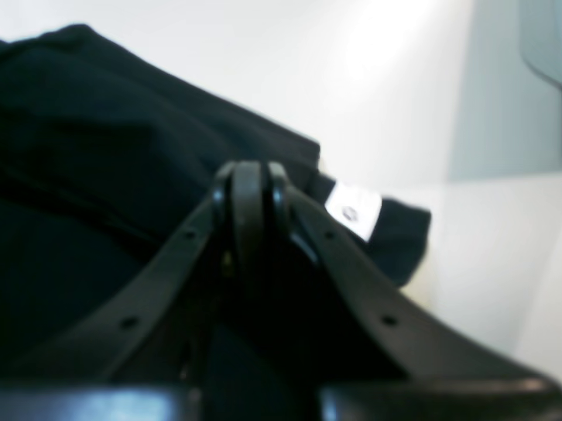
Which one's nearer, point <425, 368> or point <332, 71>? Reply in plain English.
Between point <425, 368> and point <332, 71>, the lens is nearest to point <425, 368>.
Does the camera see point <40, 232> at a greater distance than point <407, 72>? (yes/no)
no
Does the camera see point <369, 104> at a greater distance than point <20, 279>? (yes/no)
yes
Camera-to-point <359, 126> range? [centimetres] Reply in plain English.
The estimated depth of point <359, 126> from the camera is 27.3 cm.
